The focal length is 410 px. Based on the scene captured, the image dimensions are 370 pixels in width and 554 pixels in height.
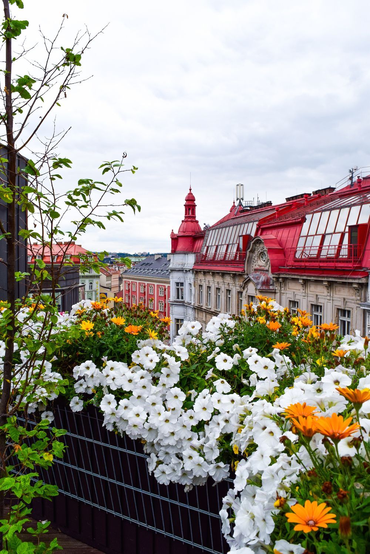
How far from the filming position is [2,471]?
2908 millimetres

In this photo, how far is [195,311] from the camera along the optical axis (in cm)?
3175

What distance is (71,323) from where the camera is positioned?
4.59 m

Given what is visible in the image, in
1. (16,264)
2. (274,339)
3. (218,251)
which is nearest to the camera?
(274,339)

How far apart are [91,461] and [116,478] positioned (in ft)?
1.05

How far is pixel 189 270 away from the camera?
32125mm

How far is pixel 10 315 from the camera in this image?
2.83 metres

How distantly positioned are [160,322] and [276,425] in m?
2.52

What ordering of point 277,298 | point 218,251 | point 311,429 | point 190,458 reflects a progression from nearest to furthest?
1. point 311,429
2. point 190,458
3. point 277,298
4. point 218,251

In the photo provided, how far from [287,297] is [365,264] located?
4952 millimetres

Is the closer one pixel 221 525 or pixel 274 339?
pixel 221 525

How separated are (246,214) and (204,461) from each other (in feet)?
92.6

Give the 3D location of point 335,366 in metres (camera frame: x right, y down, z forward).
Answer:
(1.03, 0.61, 2.84)

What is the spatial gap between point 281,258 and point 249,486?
58.7ft

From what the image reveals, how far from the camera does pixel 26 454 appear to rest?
274 cm

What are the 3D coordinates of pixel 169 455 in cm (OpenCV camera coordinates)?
(-11, 130, 302)

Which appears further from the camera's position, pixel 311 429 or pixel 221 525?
pixel 221 525

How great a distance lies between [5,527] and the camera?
257 cm

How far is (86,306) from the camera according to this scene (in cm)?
511

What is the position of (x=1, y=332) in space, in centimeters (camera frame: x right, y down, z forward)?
(-125, 38, 280)

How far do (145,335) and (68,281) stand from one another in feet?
52.4

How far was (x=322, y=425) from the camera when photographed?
1516 mm

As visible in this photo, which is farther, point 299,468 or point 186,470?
point 186,470
